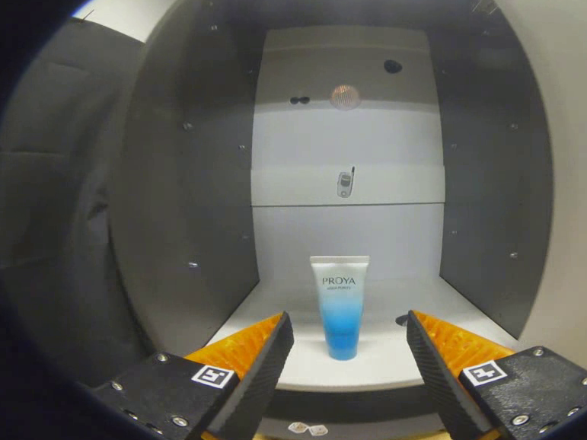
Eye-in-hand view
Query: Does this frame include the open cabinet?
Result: yes
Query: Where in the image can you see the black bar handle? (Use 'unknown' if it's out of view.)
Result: unknown
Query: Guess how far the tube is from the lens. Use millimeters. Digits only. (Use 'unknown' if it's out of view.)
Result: 193
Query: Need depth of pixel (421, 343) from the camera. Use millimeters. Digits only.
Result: 103
